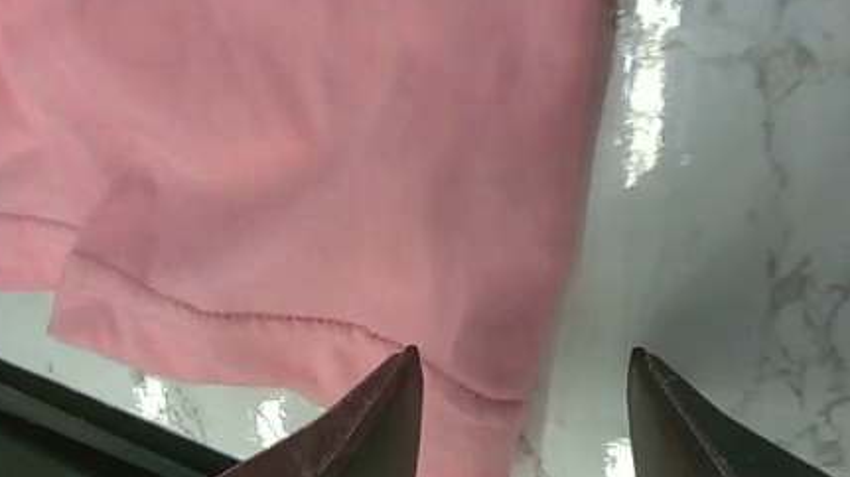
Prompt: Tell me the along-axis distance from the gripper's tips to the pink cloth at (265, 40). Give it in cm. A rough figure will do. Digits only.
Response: 6

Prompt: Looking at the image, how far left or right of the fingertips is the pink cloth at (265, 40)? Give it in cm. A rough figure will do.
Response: 6 left

